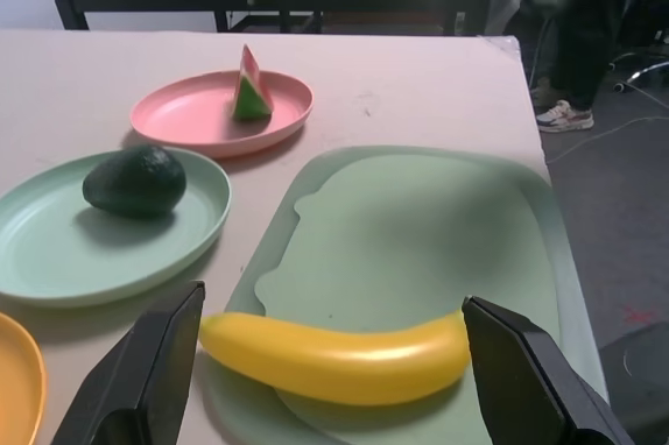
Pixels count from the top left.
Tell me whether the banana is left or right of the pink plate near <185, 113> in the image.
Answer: Right
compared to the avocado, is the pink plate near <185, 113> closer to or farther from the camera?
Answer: Farther
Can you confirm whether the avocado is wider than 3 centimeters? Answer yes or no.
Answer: Yes
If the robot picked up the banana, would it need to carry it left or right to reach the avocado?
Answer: Left
